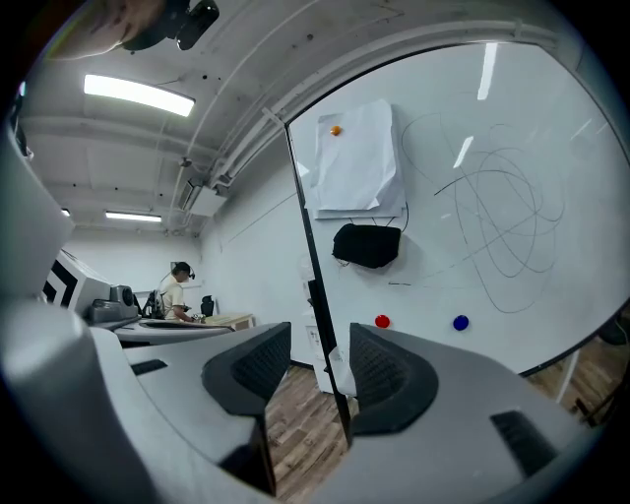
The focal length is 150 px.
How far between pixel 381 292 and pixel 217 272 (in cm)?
385.1

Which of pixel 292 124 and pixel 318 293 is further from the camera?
pixel 292 124

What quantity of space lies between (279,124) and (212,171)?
160.6cm

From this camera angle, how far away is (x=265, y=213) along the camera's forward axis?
81.59 inches

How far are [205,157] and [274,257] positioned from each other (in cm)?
220.3

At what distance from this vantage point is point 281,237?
1866mm

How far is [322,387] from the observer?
1.124 metres

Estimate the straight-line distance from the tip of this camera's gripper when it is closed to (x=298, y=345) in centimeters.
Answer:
196.7

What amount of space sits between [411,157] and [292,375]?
7.284 feet

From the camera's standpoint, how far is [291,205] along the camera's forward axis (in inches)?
69.50

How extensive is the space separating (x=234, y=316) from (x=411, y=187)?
286.3 cm

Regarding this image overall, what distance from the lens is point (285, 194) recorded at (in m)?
1.833

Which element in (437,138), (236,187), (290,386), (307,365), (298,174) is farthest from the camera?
(236,187)

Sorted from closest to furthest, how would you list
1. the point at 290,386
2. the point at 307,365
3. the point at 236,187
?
the point at 290,386 < the point at 307,365 < the point at 236,187

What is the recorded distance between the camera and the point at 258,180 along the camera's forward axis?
2206 mm

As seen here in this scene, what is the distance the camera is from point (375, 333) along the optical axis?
0.262 feet

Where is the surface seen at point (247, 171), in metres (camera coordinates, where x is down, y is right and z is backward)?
(-1.444, -1.277, -2.417)

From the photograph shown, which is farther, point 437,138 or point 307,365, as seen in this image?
point 307,365

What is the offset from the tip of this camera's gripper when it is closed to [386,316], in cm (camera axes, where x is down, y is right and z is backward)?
(8.2, 14.8, -16.5)

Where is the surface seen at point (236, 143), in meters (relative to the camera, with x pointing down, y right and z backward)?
(-1.558, -1.167, -1.740)

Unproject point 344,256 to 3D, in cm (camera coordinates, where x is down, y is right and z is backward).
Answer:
(1.3, 5.2, -28.2)

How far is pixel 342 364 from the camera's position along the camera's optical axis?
0.306 meters

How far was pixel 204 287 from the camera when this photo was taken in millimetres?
3740

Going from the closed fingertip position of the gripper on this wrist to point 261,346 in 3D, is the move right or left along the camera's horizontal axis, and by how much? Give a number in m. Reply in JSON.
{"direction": "left", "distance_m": 0.021}

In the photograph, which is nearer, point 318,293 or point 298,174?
point 318,293

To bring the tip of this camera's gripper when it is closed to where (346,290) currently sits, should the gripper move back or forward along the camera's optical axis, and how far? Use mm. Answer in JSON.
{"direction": "forward", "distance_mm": 218}

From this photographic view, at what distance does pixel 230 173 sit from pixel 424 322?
8.501ft
